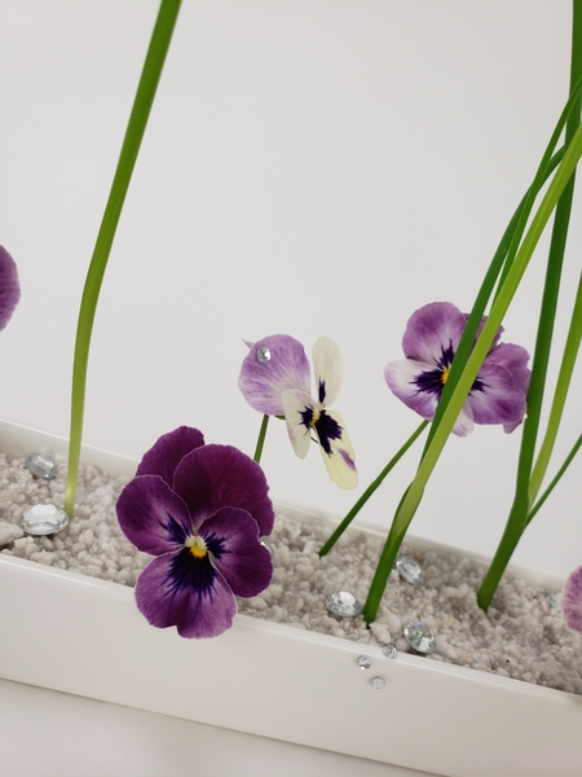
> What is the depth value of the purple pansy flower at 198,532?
24.0 cm
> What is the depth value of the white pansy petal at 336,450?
25.9 cm
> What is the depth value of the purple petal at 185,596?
23.8 cm
